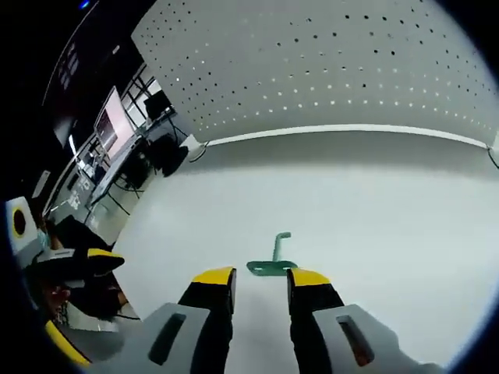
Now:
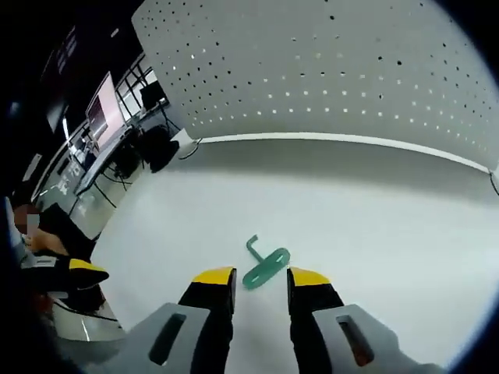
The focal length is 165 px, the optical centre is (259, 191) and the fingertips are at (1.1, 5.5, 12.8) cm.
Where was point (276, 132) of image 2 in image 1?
[280, 128]
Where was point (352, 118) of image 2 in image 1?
[351, 108]
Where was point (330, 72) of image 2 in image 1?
[327, 69]
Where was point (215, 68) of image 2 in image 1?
[215, 77]
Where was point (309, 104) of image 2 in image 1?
[305, 101]
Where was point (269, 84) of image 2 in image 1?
[265, 85]
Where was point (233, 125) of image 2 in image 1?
[238, 126]
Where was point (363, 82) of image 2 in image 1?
[360, 75]
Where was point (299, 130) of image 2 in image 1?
[301, 125]
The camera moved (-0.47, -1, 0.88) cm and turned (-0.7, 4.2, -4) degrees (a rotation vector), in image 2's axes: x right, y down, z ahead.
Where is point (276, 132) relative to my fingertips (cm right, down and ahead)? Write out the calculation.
Same point in image 1: (280, 128)
Lens distortion: small
With the camera's turn undone = (280, 128) rotated by (0.7, -4.2, 4) degrees = (272, 127)
Parallax in y = 127 - 132 = -5 px, too small to triangulate
Depth ≈ 25.5 cm
Right of the camera ≈ 2.7 cm
Down from the camera ≈ -9.6 cm
Offset = (right, down, depth) - fingertips = (2.7, -9.6, 25.5) - (1.1, 5.5, 12.8) = (1.6, -15.1, 12.7) cm
Would closing now pinch that exact spot? no
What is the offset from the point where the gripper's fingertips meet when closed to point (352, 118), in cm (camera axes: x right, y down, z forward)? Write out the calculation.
Same point in image 1: (351, 108)
Lens distortion: too large to triangulate
Depth ≈ 18.3 cm
Right of the camera ≈ 12.6 cm
Down from the camera ≈ -10.0 cm
Offset = (right, down, depth) - fingertips = (12.6, -10.0, 18.3) - (1.1, 5.5, 12.8) = (11.5, -15.5, 5.5) cm
Would closing now pinch that exact spot? no
